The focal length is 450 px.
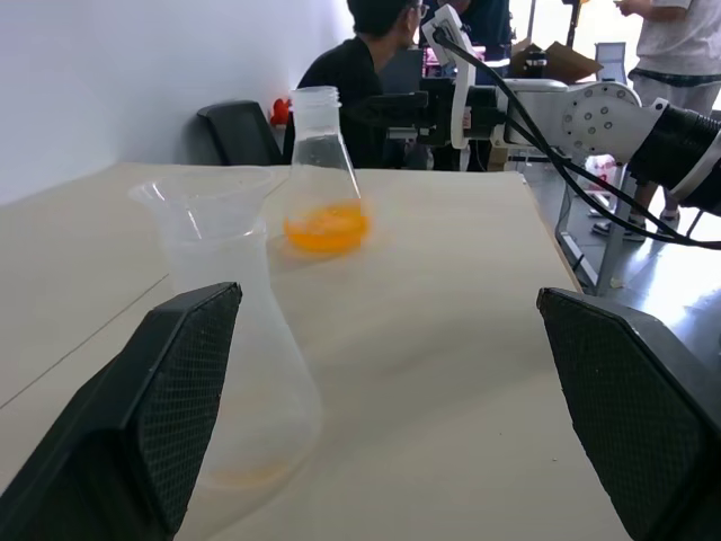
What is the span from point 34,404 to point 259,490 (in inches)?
6.86

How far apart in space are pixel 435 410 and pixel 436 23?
29.6cm

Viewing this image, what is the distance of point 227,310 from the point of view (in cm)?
9.2

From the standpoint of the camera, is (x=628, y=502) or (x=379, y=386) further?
(x=379, y=386)

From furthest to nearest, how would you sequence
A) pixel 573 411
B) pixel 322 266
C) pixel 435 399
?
pixel 322 266 > pixel 435 399 > pixel 573 411

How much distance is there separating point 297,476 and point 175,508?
0.17 metres

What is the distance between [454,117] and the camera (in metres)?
0.36

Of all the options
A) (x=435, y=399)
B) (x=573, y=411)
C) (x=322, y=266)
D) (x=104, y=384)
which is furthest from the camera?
(x=322, y=266)

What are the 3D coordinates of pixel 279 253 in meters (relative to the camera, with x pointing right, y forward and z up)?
(-0.083, 0.459, 0.019)

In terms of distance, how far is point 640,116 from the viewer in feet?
1.05

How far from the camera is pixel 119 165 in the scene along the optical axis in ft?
2.68

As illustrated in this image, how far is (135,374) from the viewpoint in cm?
6.2

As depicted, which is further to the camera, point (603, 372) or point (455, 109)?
point (455, 109)

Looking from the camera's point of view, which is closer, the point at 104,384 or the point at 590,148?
the point at 104,384

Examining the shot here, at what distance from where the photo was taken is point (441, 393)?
0.28 meters

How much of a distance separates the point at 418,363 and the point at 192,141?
0.84 m

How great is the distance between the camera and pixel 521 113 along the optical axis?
34.1 cm

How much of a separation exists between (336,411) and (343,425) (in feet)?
0.04

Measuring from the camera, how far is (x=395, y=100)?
367mm

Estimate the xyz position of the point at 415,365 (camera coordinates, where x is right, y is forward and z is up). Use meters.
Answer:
(0.037, 0.301, -0.064)

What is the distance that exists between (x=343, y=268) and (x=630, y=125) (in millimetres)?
263

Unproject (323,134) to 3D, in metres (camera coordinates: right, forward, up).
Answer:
(-0.031, 0.375, 0.116)

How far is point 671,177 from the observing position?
321mm
